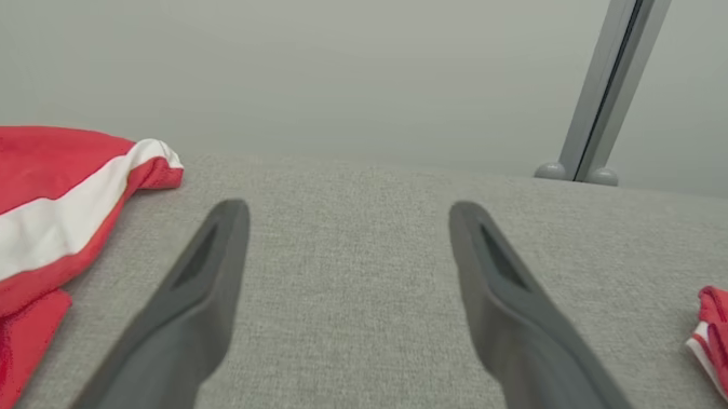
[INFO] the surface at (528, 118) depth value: 26.5 inches
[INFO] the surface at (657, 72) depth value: 24.9 inches
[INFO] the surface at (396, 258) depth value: 11.4 inches
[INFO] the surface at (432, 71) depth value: 25.5 inches
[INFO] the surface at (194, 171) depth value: 14.4 inches
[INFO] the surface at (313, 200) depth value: 13.4 inches
